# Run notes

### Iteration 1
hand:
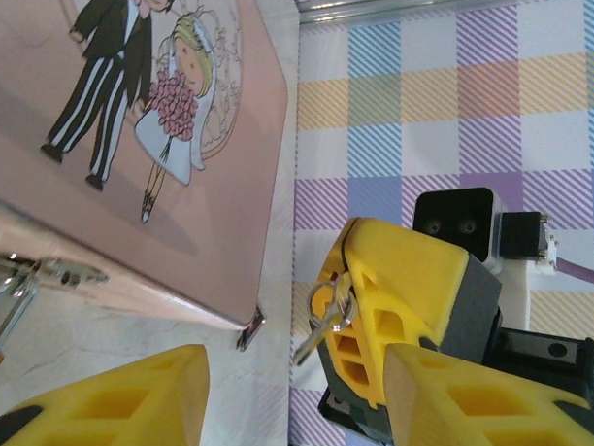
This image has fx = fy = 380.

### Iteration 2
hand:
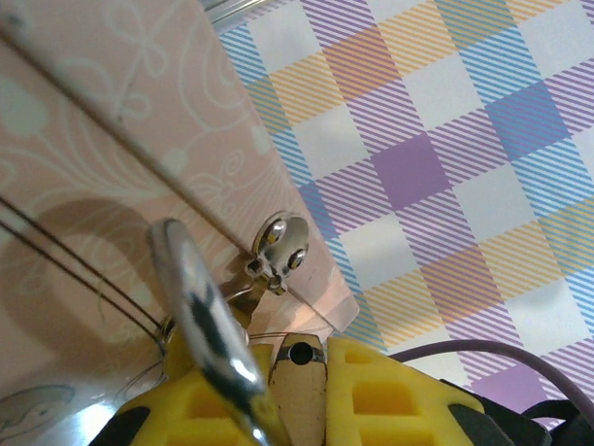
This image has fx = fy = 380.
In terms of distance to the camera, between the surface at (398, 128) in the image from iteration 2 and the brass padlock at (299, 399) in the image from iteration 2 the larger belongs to the surface at (398, 128) in the image from iteration 2.
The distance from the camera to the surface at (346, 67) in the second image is 56 cm.
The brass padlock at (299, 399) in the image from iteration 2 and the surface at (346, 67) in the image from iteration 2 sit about 56 cm from each other.
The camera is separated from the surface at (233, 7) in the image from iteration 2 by 56 cm.
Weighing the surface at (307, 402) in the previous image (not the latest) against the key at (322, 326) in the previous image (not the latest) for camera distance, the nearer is the key at (322, 326) in the previous image (not the latest).
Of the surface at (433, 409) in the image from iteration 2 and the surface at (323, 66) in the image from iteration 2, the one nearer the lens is the surface at (433, 409) in the image from iteration 2.
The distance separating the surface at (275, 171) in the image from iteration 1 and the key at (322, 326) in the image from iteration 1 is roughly 14 cm.
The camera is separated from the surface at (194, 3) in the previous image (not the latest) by 16 cm.
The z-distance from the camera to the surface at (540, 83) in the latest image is 54 cm.
